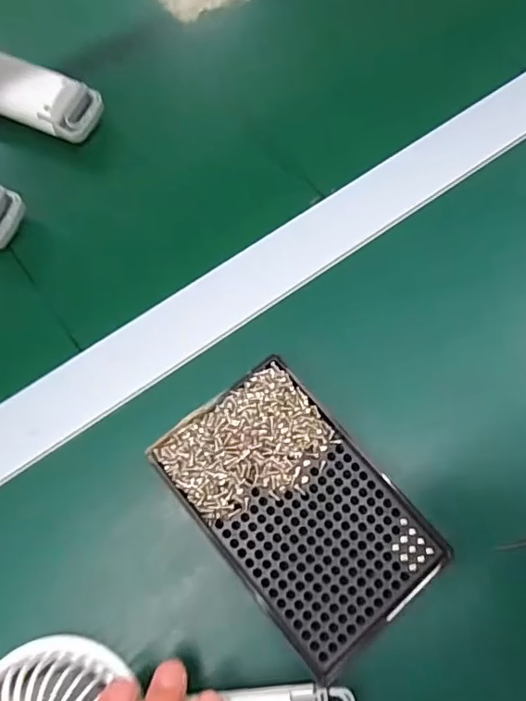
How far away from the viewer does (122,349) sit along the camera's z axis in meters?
0.313

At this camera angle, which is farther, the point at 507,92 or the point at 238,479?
the point at 507,92

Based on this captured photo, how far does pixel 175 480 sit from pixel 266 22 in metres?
0.681

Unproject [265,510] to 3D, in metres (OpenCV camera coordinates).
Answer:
(0.001, 0.083, 0.269)

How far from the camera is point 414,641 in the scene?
0.323 metres

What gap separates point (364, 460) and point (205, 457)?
0.084 meters

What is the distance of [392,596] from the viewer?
0.840 ft

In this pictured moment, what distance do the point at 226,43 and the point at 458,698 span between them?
763 millimetres

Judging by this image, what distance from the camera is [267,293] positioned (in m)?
0.327

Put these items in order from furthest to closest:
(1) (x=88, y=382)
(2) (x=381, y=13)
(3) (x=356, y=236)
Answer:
(2) (x=381, y=13), (3) (x=356, y=236), (1) (x=88, y=382)

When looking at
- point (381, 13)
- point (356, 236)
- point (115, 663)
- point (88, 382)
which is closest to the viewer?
point (115, 663)

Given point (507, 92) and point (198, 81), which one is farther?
point (198, 81)

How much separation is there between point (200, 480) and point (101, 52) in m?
0.628

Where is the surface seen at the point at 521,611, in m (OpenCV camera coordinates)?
(0.154, 0.156, 0.311)

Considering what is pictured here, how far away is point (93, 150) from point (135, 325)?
160 mm

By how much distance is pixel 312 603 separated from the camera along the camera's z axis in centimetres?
25.5

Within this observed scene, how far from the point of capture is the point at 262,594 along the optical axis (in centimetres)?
25.5

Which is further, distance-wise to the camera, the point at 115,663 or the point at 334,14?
the point at 334,14

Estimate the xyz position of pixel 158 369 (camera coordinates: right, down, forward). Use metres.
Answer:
(-0.062, 0.011, 0.311)

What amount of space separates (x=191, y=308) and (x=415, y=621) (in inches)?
9.51

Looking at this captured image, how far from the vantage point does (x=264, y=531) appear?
0.872ft

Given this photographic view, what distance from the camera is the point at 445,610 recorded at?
32.6cm

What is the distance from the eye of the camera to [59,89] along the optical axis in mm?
347
